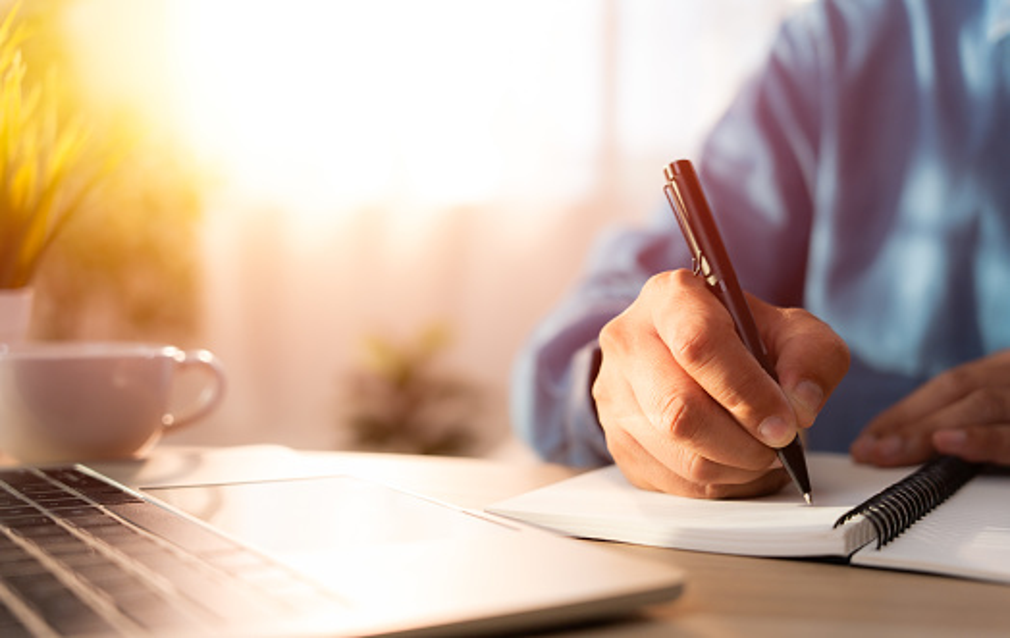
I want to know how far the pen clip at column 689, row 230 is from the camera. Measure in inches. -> Its depth is about 23.8 inches.
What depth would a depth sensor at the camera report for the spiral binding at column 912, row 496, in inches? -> 22.8 inches or so.
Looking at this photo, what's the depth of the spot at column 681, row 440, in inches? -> Roughly 22.9 inches from the viewpoint.
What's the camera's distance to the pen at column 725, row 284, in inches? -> 23.4 inches, roughly.
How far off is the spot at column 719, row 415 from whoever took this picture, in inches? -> The depth is 22.8 inches.
